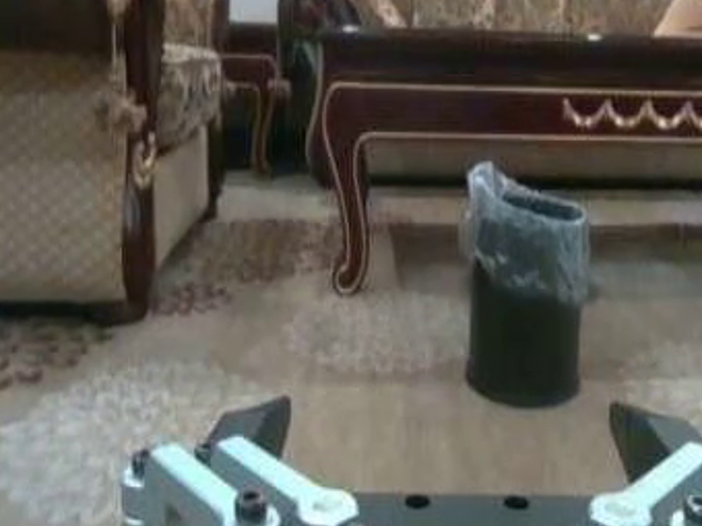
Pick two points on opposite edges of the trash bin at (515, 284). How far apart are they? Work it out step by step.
Physical size ≈ 20.8 cm
Opposite edges: (471, 284), (587, 284)
Size in the image = 587 − 471 = 116 px
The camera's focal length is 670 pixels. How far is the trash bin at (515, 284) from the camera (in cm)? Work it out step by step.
Depth = focal length × physical size ÷ size in the image = 670 × 20.8 ÷ 116 = 120.1 cm
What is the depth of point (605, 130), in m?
1.63
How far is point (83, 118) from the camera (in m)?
1.40
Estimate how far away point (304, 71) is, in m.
2.67
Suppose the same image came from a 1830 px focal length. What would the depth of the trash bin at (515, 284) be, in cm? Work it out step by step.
Depth = focal length × physical size ÷ size in the image = 1830 × 20.8 ÷ 116 = 328.1 cm
